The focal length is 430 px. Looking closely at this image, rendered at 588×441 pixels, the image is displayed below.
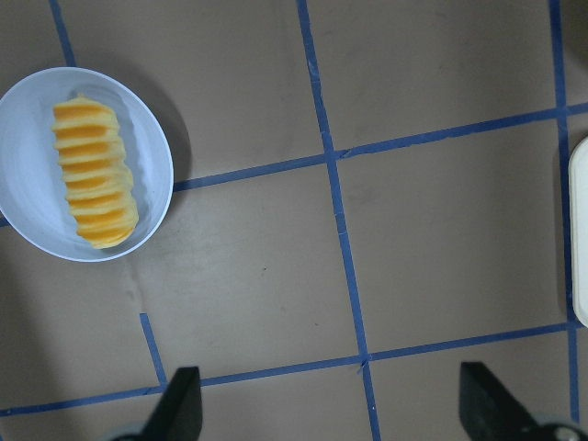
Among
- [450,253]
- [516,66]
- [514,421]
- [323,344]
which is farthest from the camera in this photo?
[323,344]

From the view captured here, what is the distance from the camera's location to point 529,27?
16.35 inches

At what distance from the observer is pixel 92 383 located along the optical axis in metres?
0.532

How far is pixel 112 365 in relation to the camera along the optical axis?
525mm

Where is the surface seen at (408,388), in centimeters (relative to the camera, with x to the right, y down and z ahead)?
(13.6, 20.3, 51.7)

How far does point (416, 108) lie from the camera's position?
0.438 m

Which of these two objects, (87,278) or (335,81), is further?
(87,278)

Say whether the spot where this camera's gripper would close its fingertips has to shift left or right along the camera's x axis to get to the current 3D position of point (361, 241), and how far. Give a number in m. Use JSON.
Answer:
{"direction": "right", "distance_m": 0.061}

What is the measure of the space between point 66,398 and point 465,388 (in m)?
0.555

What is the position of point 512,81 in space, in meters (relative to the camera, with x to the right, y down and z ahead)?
(0.217, -0.140, 0.428)

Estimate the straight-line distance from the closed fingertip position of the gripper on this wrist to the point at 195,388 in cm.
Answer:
4.9

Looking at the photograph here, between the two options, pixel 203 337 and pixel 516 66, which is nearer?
pixel 516 66

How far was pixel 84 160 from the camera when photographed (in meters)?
0.420

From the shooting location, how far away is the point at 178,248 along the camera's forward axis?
486mm

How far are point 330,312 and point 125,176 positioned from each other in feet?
0.891

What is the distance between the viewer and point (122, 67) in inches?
17.38

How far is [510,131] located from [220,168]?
0.306 meters

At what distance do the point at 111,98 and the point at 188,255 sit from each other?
186 millimetres

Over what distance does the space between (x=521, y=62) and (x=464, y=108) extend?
6.9cm

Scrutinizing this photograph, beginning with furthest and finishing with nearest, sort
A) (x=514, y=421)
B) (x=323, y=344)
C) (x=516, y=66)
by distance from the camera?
(x=323, y=344) → (x=516, y=66) → (x=514, y=421)

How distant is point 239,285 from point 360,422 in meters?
0.232

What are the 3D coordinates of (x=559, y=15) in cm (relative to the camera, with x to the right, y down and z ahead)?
(25.6, -20.0, 41.2)

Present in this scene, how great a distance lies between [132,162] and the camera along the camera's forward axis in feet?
1.526

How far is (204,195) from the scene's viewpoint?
1.543 ft

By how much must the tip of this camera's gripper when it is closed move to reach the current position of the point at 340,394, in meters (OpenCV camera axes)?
(0.043, 0.155, 0.362)

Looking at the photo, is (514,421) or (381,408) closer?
(514,421)

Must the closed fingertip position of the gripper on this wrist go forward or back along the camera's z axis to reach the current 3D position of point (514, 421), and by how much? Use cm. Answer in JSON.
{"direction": "back", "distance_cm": 5.0}
